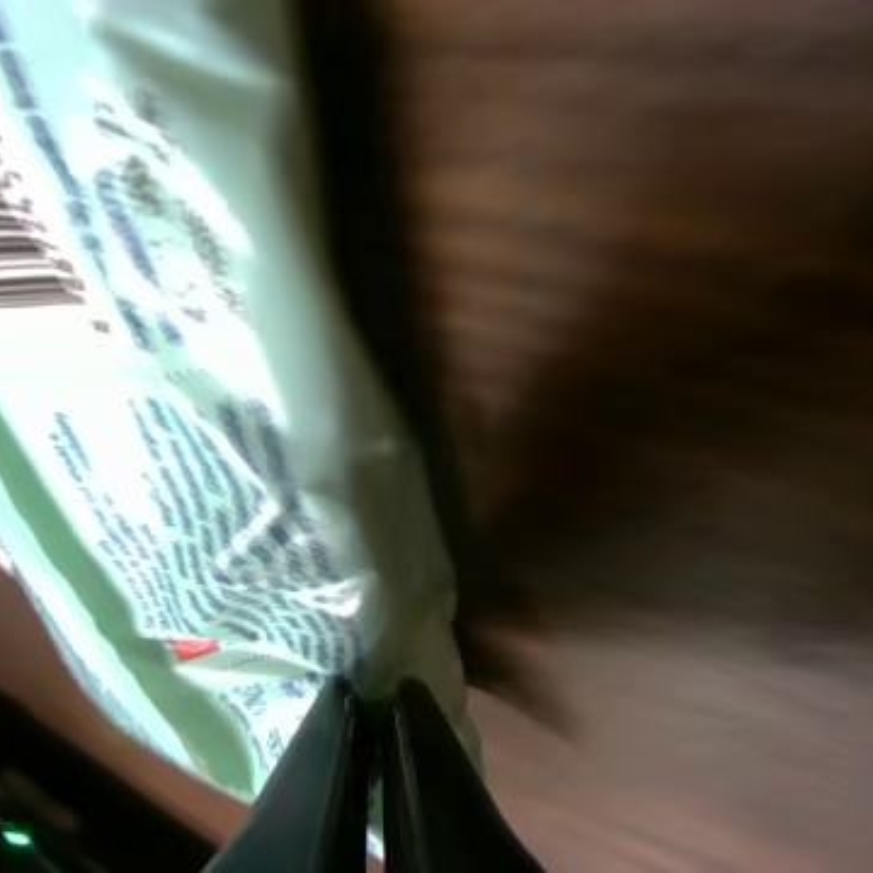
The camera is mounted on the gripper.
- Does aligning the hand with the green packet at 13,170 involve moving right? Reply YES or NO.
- NO
